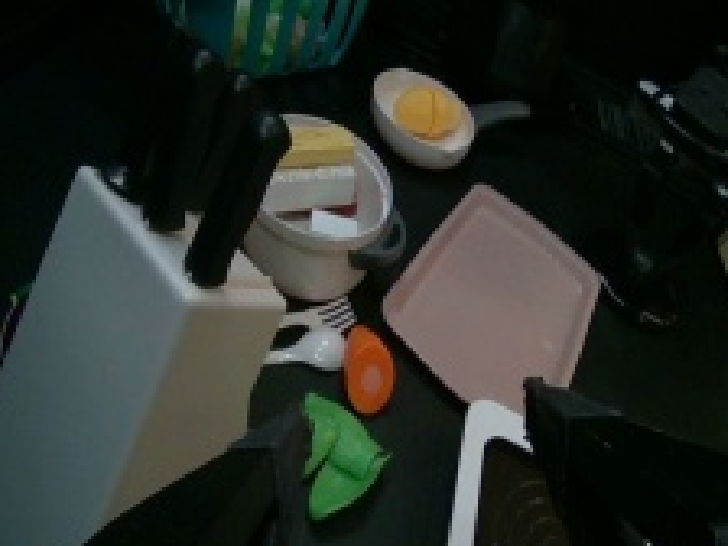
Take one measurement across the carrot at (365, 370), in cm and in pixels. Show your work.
Physical size ≈ 3.9 cm
Edges: (342, 370), (394, 370)
Apparent size = 394 - 342 = 52 px
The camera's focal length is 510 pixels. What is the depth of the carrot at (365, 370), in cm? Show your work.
Depth = focal length · physical size / apparent size = 510 · 3.9 / 52 = 38.2 cm
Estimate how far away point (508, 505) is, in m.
0.341
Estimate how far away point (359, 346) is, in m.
0.379
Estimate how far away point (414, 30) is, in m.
0.736
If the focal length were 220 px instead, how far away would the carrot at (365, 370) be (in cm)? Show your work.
Depth = focal length · physical size / apparent size = 220 · 3.9 / 52 = 16.5 cm
